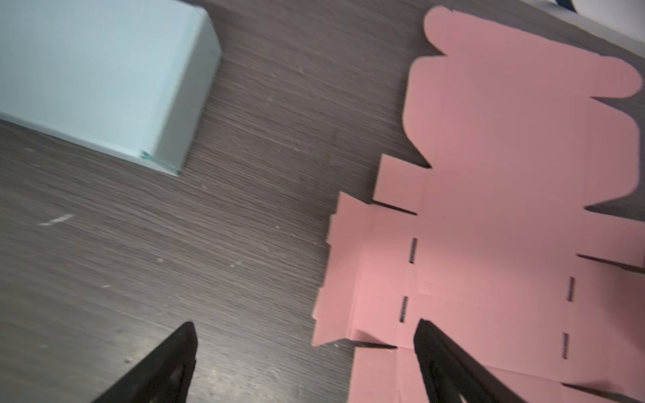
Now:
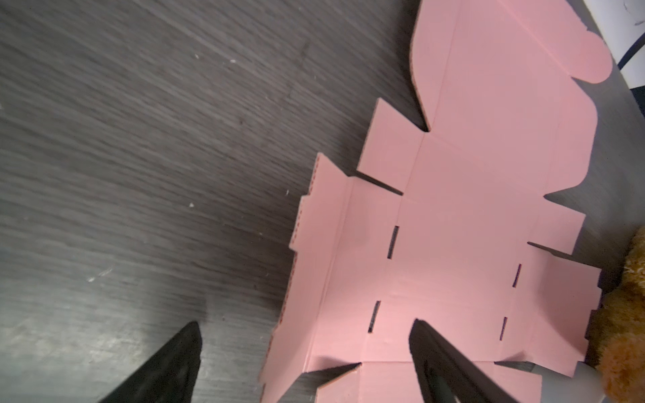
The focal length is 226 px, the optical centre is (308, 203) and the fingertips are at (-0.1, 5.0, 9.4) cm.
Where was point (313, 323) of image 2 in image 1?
[350, 302]
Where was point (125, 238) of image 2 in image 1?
[246, 244]
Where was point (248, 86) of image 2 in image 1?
[305, 160]
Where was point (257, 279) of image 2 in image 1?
[314, 272]
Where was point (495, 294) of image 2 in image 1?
[544, 306]
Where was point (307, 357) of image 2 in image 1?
[349, 328]
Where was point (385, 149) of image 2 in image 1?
[394, 184]
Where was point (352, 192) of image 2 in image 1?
[372, 214]
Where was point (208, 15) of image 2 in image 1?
[283, 130]
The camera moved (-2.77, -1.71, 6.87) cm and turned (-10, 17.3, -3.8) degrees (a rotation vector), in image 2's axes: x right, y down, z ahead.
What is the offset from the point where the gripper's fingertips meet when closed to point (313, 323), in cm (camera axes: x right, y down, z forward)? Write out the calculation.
In image 1: (350, 302)
Lens distortion: small
Corrected for the turn = (350, 302) rotated by (10, -17.3, 3.8) degrees = (276, 257)
Parallax in y = 257 - 323 = -66 px
Pixels from centre = 257 - 203 = 54 px
Depth = (focal length * move down - pixels from centre * move ahead) / parallax = (226 * (-1.71) - 54 * 6.87) / (-66) = (-386.46 - 370.98) / (-66) = -757.44 / (-66) = 11.5 cm
Right of the camera ~ 0.3 cm
Down from the camera ~ 5.7 cm
Offset = (right, down, depth) - fingertips = (0.3, 5.7, 11.5) - (-0.1, 5.0, 9.4) = (0.4, 0.7, 2.1) cm
Between the fingers? no
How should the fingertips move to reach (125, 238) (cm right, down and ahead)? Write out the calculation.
In image 1: (246, 244)
Lens distortion: small
Corrected for the turn = (246, 244) rotated by (10, -17.3, 3.8) degrees = (163, 200)
Parallax in x = 163 - 125 = 38 px
Pixels from centre = 163 - 308 = -145 px
Depth = (focal length * move right - pixels from centre * move ahead) / parallax = (226 * (-2.77) - (-145) * 6.87) / 38 = (-626.02 - (-996.15)) / 38 = 370.13 / 38 = 9.7 cm
Right of the camera = (x - centre x) * depth / focal length = (125 - 308) * 9.7 / 226 = -7.9 cm
Down from the camera = (y - centre y) * depth / focal length = (238 - 203) * 9.7 / 226 = 1.5 cm
Offset = (right, down, depth) - fingertips = (-7.9, 1.5, 9.7) - (-0.1, 5.0, 9.4) = (-7.8, -3.5, 0.3) cm
Between the fingers? no
